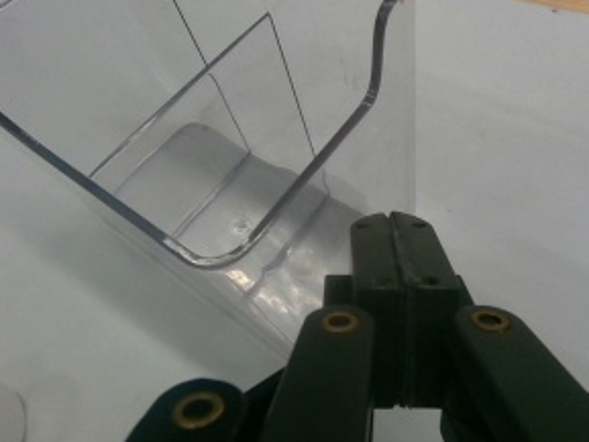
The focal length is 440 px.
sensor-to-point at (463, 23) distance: 20.5 centimetres
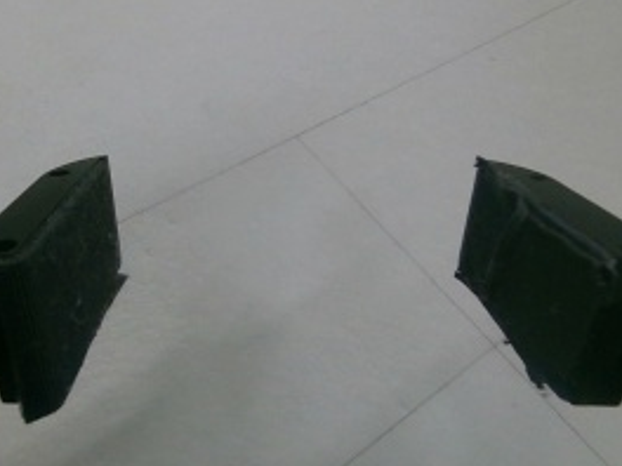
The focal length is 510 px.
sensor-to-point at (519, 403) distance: 13.6 centimetres
